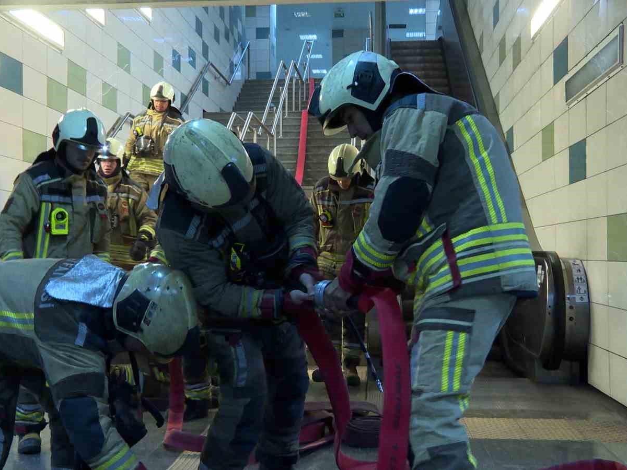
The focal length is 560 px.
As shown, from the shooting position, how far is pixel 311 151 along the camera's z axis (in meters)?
8.81

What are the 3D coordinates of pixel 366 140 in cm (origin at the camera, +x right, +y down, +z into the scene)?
(19, -34, 200)

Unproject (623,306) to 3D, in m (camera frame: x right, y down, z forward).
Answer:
(1.96, 0.45, 3.64)

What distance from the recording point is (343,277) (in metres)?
1.87

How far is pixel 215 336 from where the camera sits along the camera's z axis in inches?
83.7

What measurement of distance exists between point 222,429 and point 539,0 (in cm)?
478

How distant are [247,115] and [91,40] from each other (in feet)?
8.11

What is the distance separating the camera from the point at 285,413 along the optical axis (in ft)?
7.46

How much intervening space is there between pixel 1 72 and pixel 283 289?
12.9 feet

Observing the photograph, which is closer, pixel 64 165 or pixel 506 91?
pixel 64 165

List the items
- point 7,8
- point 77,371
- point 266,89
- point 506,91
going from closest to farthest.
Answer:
point 77,371 → point 7,8 → point 506,91 → point 266,89

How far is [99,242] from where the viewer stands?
3.52 metres

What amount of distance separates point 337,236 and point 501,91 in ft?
9.60

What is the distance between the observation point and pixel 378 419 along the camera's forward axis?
3057mm

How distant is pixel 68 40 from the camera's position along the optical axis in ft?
18.9

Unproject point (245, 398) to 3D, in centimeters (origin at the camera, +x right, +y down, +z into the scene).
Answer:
(-25, 59, 200)

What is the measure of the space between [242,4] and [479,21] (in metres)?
3.94

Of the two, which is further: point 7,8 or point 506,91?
point 506,91

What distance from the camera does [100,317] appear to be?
168 cm

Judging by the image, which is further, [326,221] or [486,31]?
[486,31]

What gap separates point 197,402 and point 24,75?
11.6 feet

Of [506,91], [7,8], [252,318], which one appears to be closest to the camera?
[252,318]

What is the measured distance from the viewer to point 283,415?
227 centimetres
